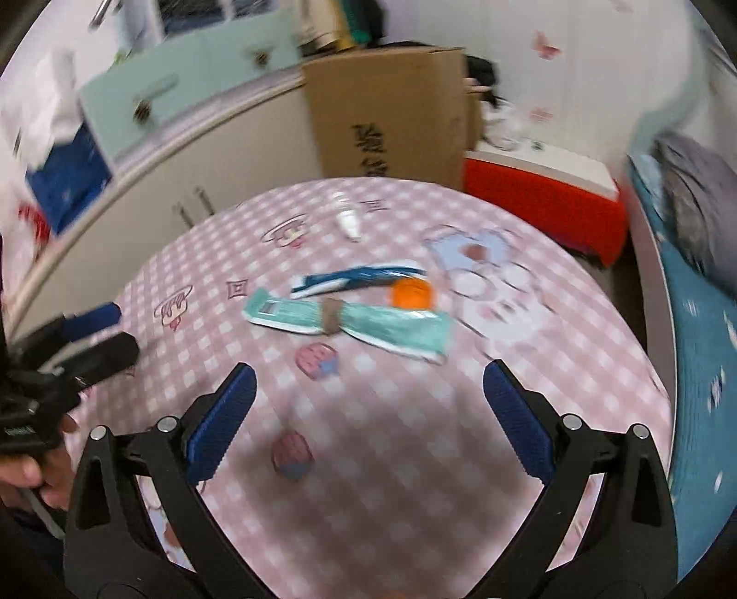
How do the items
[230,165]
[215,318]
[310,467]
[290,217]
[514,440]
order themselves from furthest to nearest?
[230,165]
[290,217]
[215,318]
[310,467]
[514,440]

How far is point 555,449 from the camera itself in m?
0.057

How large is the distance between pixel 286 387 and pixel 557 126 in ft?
4.844

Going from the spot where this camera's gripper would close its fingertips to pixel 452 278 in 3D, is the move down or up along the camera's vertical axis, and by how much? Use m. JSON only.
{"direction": "up", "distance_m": 0.041}

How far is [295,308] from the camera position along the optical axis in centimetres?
20.3

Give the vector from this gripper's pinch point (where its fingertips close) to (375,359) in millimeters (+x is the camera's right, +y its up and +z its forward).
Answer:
(2, -12, 50)

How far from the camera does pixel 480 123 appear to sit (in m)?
0.977

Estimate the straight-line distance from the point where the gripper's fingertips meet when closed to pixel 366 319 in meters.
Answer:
0.056

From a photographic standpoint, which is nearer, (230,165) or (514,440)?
(514,440)

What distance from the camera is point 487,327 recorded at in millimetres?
181

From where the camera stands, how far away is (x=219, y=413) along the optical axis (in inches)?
2.94

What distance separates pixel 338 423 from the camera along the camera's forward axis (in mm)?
153

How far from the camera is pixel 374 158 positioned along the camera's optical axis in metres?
0.852

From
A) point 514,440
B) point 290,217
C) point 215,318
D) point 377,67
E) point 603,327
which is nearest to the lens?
point 514,440

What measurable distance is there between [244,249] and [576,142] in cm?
146.2

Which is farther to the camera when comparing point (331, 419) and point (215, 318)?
point (215, 318)

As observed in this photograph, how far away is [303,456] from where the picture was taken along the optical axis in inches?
5.57

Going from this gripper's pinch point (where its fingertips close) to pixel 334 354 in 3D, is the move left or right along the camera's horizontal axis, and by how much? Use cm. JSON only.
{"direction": "left", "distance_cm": 2.5}

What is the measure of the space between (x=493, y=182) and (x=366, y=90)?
2.133 feet

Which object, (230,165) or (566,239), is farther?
(566,239)

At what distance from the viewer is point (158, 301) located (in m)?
0.244

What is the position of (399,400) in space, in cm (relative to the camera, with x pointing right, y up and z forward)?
(1.7, -6.9, 15.8)

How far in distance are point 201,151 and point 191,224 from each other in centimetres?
19.4

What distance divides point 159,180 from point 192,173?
0.098 metres

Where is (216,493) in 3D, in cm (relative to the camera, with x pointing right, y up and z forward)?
(-9.8, -13.3, 12.4)

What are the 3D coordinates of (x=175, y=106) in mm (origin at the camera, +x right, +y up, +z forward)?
(-531, 483, 519)

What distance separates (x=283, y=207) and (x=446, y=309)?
0.725ft
